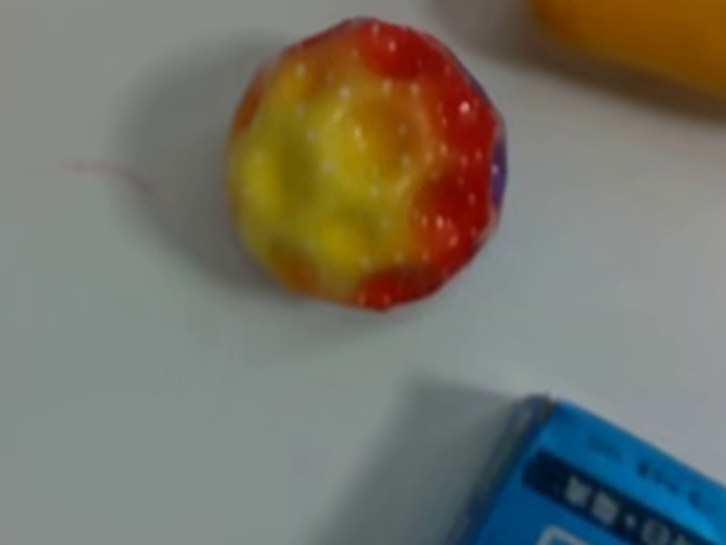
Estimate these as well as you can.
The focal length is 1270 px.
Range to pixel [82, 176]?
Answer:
~30.5cm
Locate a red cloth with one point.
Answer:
Not in view
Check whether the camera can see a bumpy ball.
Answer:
Yes
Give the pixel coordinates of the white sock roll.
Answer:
No white sock roll in this image
